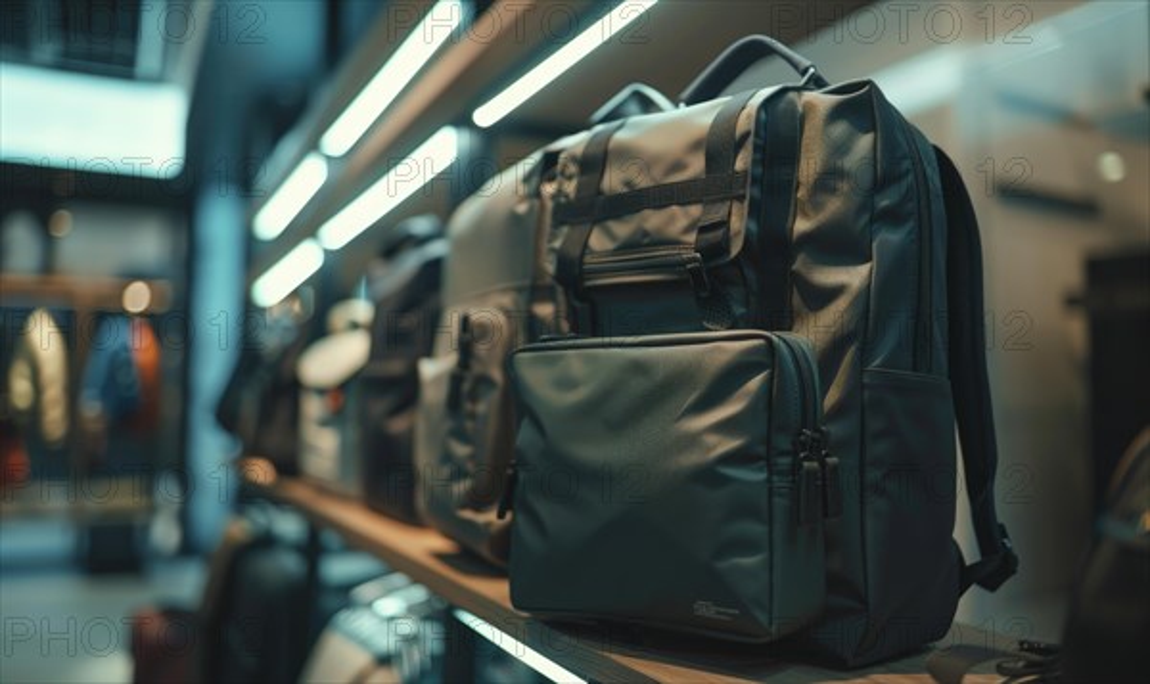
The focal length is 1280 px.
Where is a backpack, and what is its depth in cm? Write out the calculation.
Position in the image: (823, 278)
Edge pixels: (685, 94), (989, 589)
Size in the image = sqrt((989 - 685)^2 + (589 - 94)^2) = 581 px
Real size: about 43.6 cm
Distance from the camera = focal length * real size / size in the image = 1280 * 43.6 / 581 = 96.1 cm
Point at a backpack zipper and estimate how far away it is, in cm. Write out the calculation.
Position in the image: (922, 261)
Edge pixels: (905, 121), (924, 370)
Size in the image = sqrt((924 - 905)^2 + (370 - 121)^2) = 250 px
Real size: about 18.8 cm
Distance from the camera = focal length * real size / size in the image = 1280 * 18.8 / 250 = 96.3 cm
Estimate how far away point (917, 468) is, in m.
0.952
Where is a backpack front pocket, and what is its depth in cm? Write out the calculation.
Position in the image: (669, 481)
Edge pixels: (516, 443), (830, 512)
Size in the image = sqrt((830 - 516)^2 + (512 - 443)^2) = 321 px
Real size: about 23.0 cm
Distance from the camera = focal length * real size / size in the image = 1280 * 23.0 / 321 = 91.7 cm
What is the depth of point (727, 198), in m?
0.969
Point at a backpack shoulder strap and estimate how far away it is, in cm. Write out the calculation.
Position in the image: (972, 382)
Edge pixels: (938, 148), (991, 589)
Size in the image = sqrt((991 - 938)^2 + (589 - 148)^2) = 444 px
Real size: about 35.5 cm
Distance from the camera = focal length * real size / size in the image = 1280 * 35.5 / 444 = 102.3 cm
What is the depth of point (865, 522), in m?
0.923
